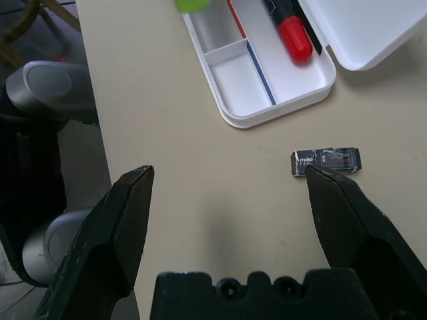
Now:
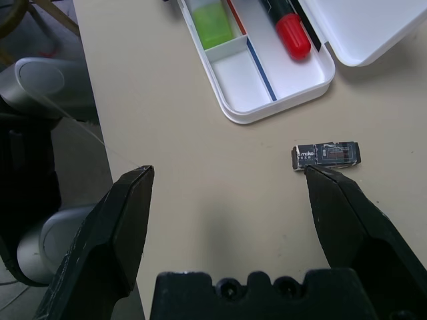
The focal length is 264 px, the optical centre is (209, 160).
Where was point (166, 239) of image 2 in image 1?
[164, 244]
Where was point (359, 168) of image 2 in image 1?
[359, 175]
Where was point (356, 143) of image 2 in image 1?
[357, 149]
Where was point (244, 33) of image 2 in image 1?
[244, 37]
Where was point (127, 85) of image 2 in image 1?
[127, 89]
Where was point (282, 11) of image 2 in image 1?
[284, 13]
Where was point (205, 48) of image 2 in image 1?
[204, 52]
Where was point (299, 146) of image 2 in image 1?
[298, 151]
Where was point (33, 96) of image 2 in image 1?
[40, 99]
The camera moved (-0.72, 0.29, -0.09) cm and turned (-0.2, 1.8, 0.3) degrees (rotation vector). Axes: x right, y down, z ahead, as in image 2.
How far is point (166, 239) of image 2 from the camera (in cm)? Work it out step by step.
In image 1: (164, 244)
Lens distortion: small
With the camera's turn undone = (164, 244) rotated by (0.2, -1.8, -0.3) degrees = (156, 244)
Shift in x = 156 - 166 = -10 px
Pixels from centre = 156 - 209 = -53 px
Depth = (focal length * move right - pixels from centre * move ahead) / shift = (264 * (-0.72) - (-53) * (-0.09)) / (-10) = (-190.08 - 4.77) / (-10) = -194.85 / (-10) = 19.5 cm
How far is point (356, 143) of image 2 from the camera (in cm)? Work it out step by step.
In image 1: (357, 149)
Lens distortion: small
With the camera's turn undone = (357, 149) rotated by (0.2, -1.8, -0.3) degrees = (346, 148)
Shift in x = 346 - 356 = -10 px
Pixels from centre = 346 - 209 = 137 px
Depth = (focal length * move right - pixels from centre * move ahead) / shift = (264 * (-0.72) - 137 * (-0.09)) / (-10) = (-190.08 - (-12.33)) / (-10) = -177.75 / (-10) = 17.8 cm
